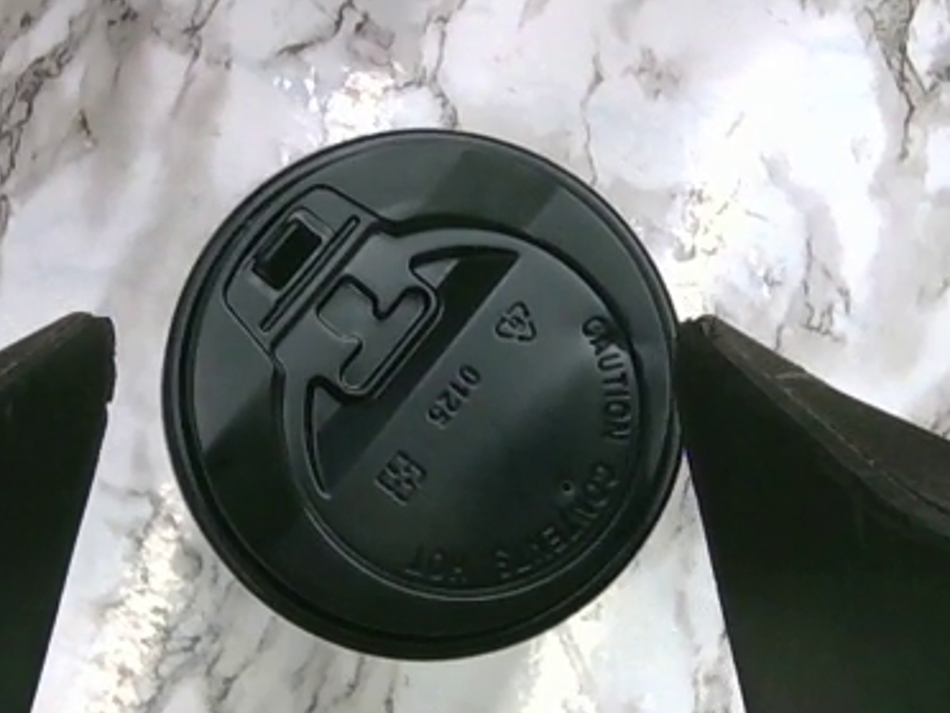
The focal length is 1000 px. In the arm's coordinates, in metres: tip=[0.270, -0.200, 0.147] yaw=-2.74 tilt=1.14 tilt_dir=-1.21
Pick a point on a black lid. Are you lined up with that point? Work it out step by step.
Black lid: pixel (422, 422)
Going straight down, the gripper lands at: (389, 350)
Offset right in the picture ≈ 0.005 m
Offset up in the picture ≈ -0.011 m
Picture right, in the arm's axes = (cos(yaw), sin(yaw)) = (cos(-2.74), sin(-2.74)) = (-0.920, -0.391)
Picture up, in the arm's axes = (-sin(yaw), cos(yaw)) = (0.391, -0.920)
Move = offset right × picture right + offset up × picture up = 0.005 × (-0.920, -0.391) + (-0.011) × (0.391, -0.920) = (-0.009, 0.008) m
Target = tip + move = (0.270, -0.200) + (-0.009, 0.008) = (0.261, -0.192) m
Distance to move = √((-0.009)² + 0.008²) = 0.012 m
Lined up (within 0.02 m)? 0.012 < 0.02, so yes
